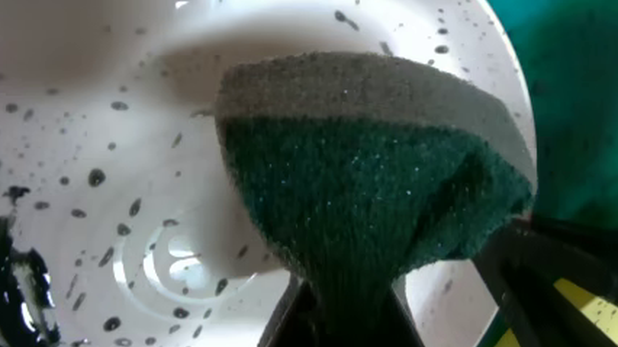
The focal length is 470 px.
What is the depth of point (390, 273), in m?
0.07
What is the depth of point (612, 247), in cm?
13.2
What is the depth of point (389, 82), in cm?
7.6
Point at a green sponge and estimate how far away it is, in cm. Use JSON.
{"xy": [379, 186], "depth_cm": 7.1}
